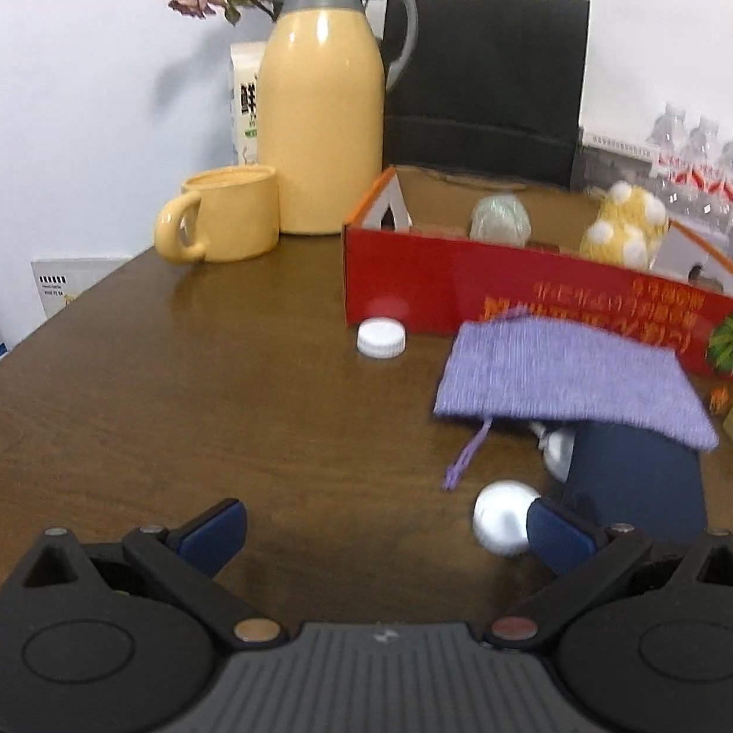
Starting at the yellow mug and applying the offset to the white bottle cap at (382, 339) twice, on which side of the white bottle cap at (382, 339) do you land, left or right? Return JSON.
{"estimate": "right"}
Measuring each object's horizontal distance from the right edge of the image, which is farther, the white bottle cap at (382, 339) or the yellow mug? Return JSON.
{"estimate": "the yellow mug"}
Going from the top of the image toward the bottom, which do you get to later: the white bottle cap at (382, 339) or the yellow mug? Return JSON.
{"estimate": "the white bottle cap"}
